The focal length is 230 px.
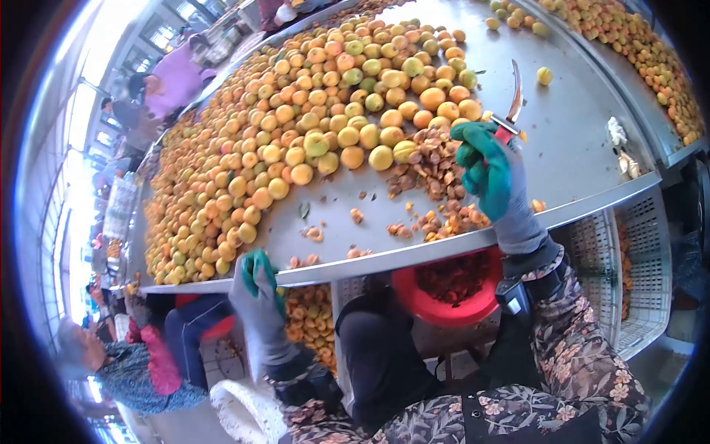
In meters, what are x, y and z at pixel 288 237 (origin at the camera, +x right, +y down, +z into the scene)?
(-0.173, 0.039, 0.460)

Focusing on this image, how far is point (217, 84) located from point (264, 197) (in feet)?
3.324

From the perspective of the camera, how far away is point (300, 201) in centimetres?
47.0

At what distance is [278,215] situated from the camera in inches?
19.00

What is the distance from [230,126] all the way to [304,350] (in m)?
0.630

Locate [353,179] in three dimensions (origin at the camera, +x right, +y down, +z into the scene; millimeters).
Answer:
(-34, -76, 443)

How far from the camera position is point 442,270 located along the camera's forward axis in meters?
0.635

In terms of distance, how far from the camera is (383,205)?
1.348 ft

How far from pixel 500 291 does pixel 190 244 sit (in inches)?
28.75

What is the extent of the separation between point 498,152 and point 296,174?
1.225 ft

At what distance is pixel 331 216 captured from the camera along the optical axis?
44.1 centimetres

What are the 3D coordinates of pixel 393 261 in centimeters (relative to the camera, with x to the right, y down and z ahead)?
(3.3, 6.2, 33.1)

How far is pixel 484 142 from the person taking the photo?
213 mm

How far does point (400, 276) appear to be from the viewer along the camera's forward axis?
1.740ft

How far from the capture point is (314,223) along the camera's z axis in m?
0.449

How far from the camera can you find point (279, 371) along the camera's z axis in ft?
0.762
